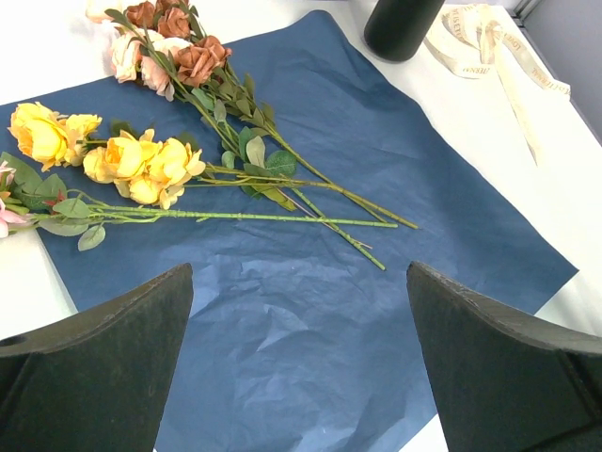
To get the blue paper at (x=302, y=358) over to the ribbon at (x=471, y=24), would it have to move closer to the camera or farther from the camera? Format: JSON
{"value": "farther"}
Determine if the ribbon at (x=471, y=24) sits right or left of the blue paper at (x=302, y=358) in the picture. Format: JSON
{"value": "right"}
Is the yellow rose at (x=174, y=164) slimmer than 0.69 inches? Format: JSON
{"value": false}
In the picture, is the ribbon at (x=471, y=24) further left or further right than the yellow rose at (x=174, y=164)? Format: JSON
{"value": "right"}
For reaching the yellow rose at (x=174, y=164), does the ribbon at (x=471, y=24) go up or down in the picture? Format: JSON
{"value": "down"}
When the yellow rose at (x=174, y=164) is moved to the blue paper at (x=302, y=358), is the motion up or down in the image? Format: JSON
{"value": "down"}
